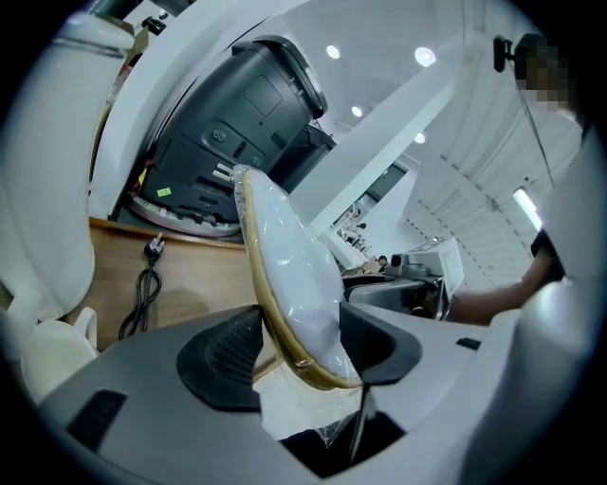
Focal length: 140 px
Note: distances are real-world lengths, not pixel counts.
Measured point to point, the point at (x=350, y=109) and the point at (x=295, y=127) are 5954 mm apart.
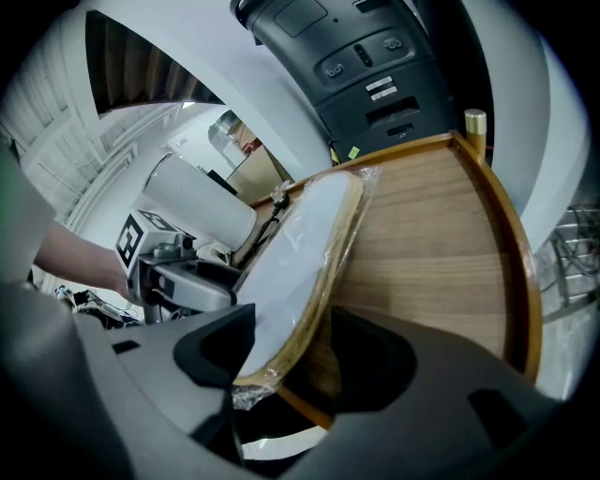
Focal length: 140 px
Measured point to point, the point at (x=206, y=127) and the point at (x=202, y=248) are 3952 mm apart.
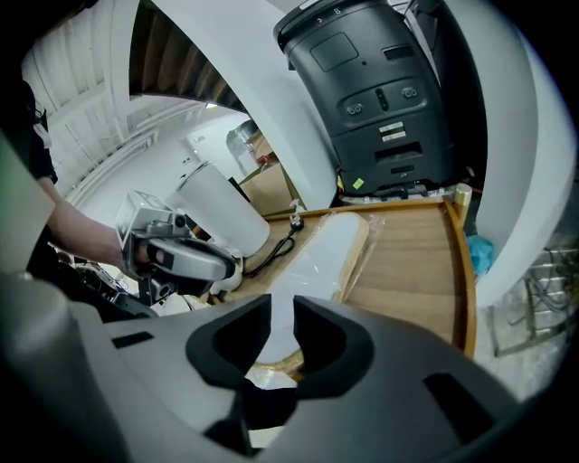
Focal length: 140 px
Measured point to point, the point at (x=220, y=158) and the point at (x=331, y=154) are 3031 mm apart.
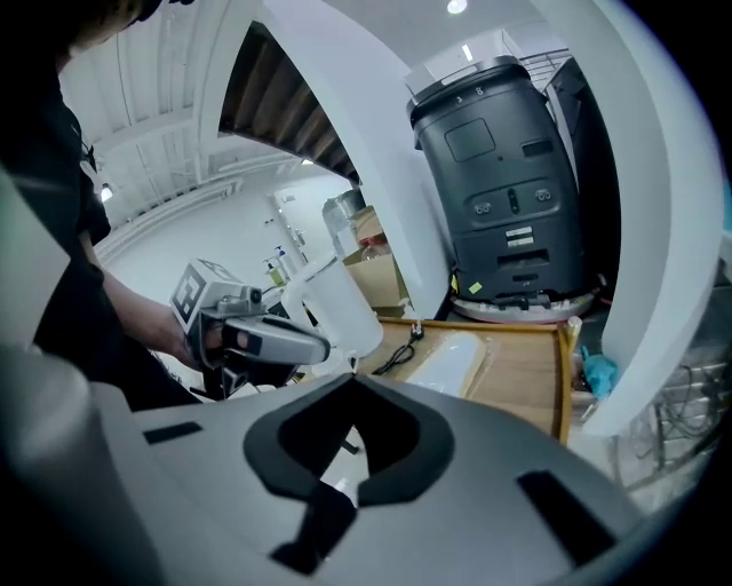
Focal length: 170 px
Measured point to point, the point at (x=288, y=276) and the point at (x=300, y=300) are 645 mm apart.
